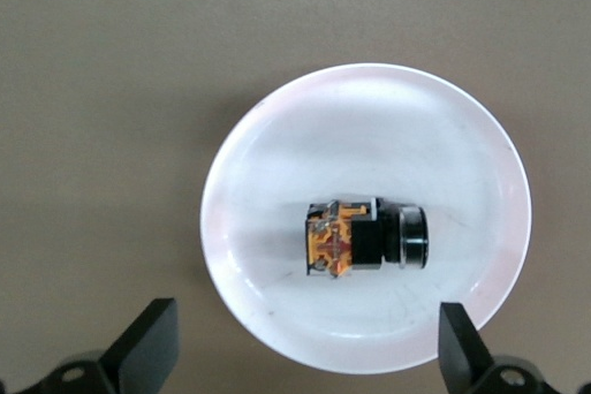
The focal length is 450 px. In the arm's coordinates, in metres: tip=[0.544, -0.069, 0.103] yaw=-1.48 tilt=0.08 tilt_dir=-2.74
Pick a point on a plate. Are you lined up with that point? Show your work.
Plate: pixel (476, 149)
Spot straight below the gripper: (316, 233)
Gap right in the picture ≈ 0.092 m
Gap up in the picture ≈ 0.041 m
Picture right, in the arm's axes = (cos(yaw), sin(yaw)) = (cos(-1.48), sin(-1.48)) = (0.091, -0.996)
Picture up, in the arm's axes = (-sin(yaw), cos(yaw)) = (0.996, 0.091)
Move = gap right * picture right + gap up * picture up = 0.092 * (0.091, -0.996) + 0.041 * (0.996, 0.091) = (0.049, -0.088) m
Goal = tip + move = (0.544, -0.069) + (0.049, -0.088) = (0.593, -0.157) m
Distance to move = sqrt(0.049^2 + (-0.088)^2) = 0.101 m
Lined up (within 0.02 m)? 0.101 >= 0.02, so no
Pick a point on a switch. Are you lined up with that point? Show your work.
Switch: pixel (362, 241)
Spot straight below the gripper: (316, 233)
Gap right in the picture ≈ 0.024 m
Gap up in the picture ≈ -0.004 m
Picture right, in the arm's axes = (cos(yaw), sin(yaw)) = (cos(-1.48), sin(-1.48)) = (0.091, -0.996)
Picture up, in the arm's axes = (-sin(yaw), cos(yaw)) = (0.996, 0.091)
Move = gap right * picture right + gap up * picture up = 0.024 * (0.091, -0.996) + (-0.004) * (0.996, 0.091) = (-0.002, -0.024) m
Goal = tip + move = (0.544, -0.069) + (-0.002, -0.024) = (0.542, -0.093) m
Distance to move = sqrt((-0.002)^2 + (-0.024)^2) = 0.024 m
Lined up (within 0.02 m)? 0.024 >= 0.02, so no
